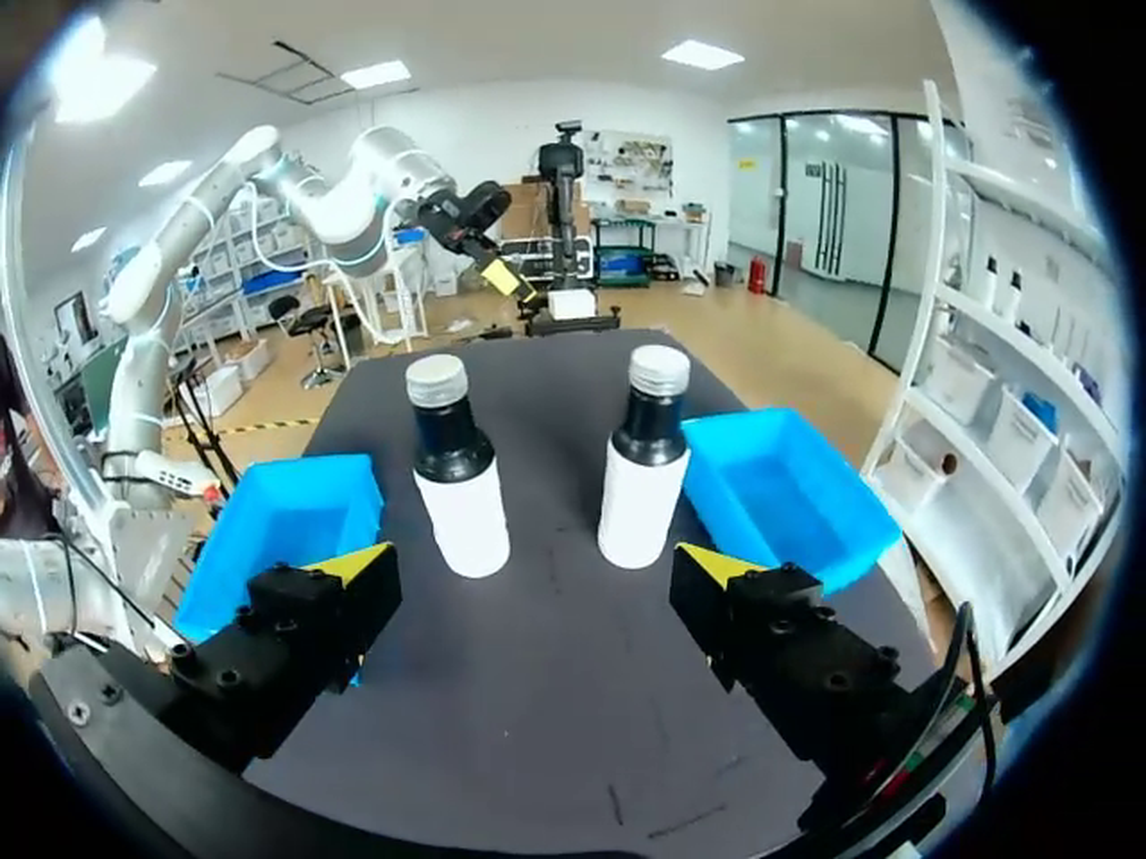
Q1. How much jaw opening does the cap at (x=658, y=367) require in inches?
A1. 1.6

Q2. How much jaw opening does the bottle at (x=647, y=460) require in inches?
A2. 2.3

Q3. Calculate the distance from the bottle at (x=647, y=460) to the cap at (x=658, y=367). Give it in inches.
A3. 2.6

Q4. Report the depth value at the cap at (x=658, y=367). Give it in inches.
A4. 9.3

